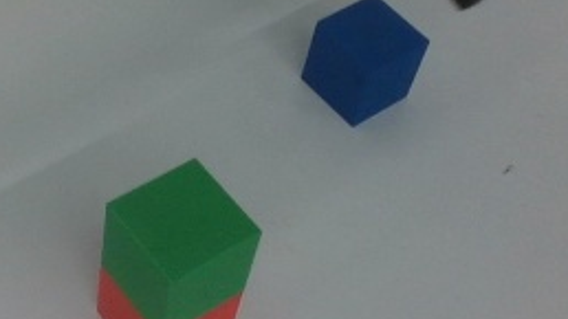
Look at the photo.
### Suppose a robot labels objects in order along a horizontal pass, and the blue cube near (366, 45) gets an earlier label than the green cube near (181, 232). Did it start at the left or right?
right

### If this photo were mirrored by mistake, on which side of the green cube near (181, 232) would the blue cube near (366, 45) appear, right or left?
left

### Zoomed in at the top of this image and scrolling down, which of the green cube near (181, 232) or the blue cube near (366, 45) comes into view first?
the blue cube

